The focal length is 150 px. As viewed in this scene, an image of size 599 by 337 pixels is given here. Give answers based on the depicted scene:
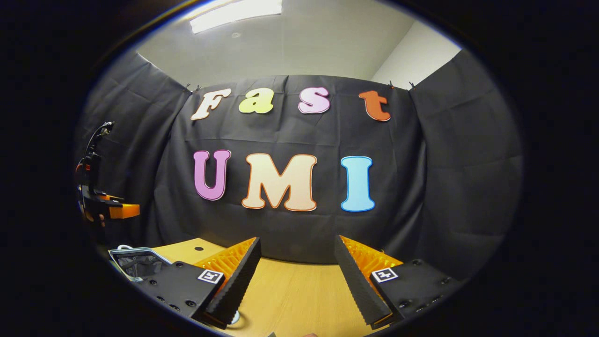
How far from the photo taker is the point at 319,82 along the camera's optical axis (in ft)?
2.857

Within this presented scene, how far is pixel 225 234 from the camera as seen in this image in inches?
26.46

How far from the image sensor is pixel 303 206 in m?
0.697

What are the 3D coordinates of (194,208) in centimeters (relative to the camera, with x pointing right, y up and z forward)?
(-61.4, -23.6, 69.7)

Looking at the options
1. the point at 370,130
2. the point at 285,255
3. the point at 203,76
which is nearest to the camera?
the point at 285,255

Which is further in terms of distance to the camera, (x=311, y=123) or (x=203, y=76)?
(x=203, y=76)

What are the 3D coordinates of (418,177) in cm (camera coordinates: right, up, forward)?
(70.2, -3.5, 68.5)

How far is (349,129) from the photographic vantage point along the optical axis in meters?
0.777

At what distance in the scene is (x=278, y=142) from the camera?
772 mm

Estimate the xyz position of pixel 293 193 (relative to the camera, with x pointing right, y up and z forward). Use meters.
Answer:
(-0.028, -0.115, 0.712)

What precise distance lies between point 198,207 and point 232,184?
27.7cm

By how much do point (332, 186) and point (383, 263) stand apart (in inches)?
25.14

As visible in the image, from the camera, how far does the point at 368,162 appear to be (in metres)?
0.725

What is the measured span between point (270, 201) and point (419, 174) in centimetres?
86.6

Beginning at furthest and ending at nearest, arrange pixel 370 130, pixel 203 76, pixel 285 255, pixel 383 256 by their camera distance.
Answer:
pixel 203 76 → pixel 370 130 → pixel 285 255 → pixel 383 256

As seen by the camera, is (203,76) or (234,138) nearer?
(234,138)

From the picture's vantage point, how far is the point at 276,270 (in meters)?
0.562

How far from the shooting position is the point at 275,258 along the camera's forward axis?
0.657 metres

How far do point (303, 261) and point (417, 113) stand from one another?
1.291 m

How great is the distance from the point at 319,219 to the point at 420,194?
0.640m

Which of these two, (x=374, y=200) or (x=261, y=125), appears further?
(x=261, y=125)

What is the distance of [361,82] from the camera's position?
849 millimetres

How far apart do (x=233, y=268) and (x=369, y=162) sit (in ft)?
2.558
